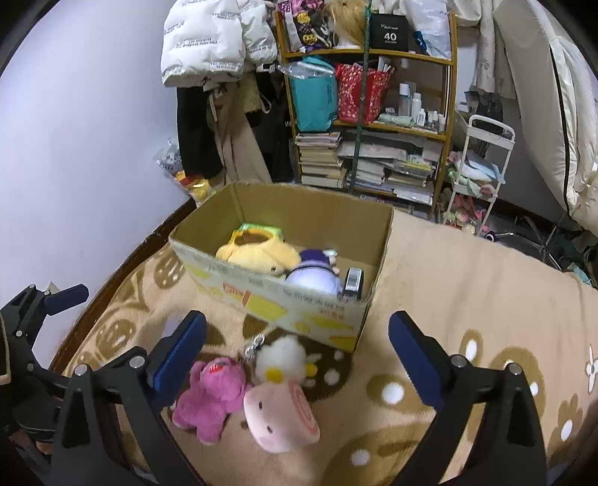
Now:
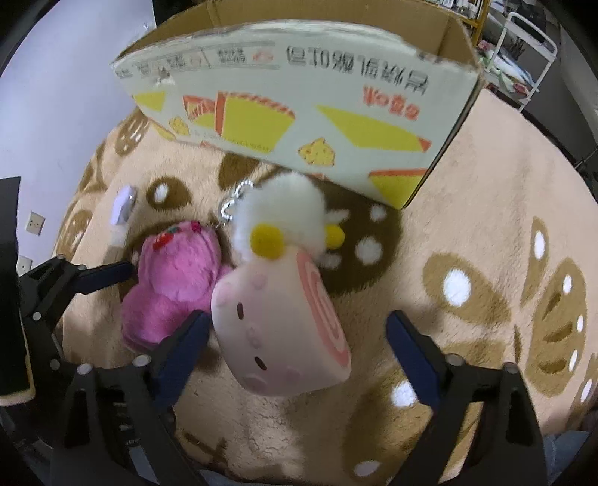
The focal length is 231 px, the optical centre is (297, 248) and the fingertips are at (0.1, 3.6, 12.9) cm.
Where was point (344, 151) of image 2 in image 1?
[314, 328]
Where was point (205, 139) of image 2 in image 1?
[233, 303]
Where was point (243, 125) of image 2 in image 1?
[259, 307]
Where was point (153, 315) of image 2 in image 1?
[204, 407]
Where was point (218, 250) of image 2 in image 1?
[244, 375]
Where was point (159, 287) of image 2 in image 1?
[210, 393]
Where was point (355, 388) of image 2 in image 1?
[329, 450]
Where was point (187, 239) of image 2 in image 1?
[229, 369]
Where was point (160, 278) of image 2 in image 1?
[212, 388]
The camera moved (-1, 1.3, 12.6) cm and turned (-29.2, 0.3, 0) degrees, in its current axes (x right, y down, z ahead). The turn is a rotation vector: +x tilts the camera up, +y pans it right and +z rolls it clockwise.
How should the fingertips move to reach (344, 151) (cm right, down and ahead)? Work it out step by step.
Same point in image 1: (314, 328)
Lens distortion: too large to triangulate
Depth ≈ 11.8 cm
Right of the camera ≈ 2.6 cm
Down from the camera ≈ -5.4 cm
From the fingertips = (right, down, depth) − fingertips = (2.6, -5.4, 11.8) − (0.1, 3.6, 12.9) = (2.5, -9.0, -1.1) cm
If I closed now, would that point be between the fingertips? no
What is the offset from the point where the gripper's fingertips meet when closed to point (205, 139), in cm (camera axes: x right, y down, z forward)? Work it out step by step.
Same point in image 1: (233, 303)
Lens distortion: too large to triangulate
Depth ≈ 16.9 cm
Right of the camera ≈ -7.8 cm
Down from the camera ≈ -9.3 cm
From the fingertips = (right, down, depth) − fingertips = (-7.8, -9.3, 16.9) − (0.1, 3.6, 12.9) = (-7.9, -12.9, 4.0) cm
If I closed now, would that point be between the fingertips? no
